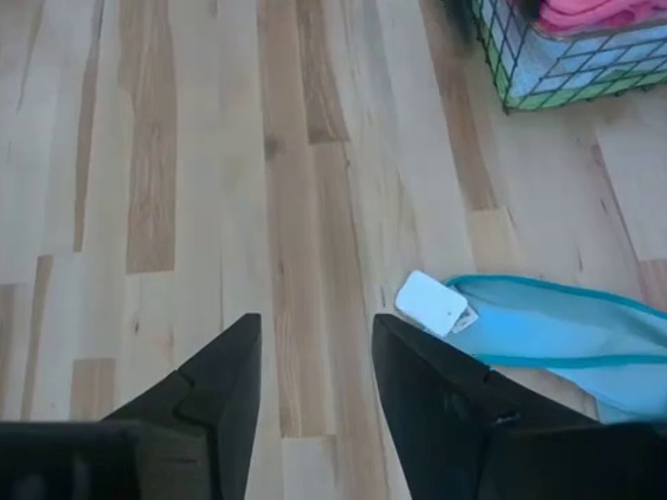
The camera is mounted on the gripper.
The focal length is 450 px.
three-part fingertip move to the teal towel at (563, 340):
Right: 20.7 cm, down: 12.5 cm, forward: 19.8 cm.
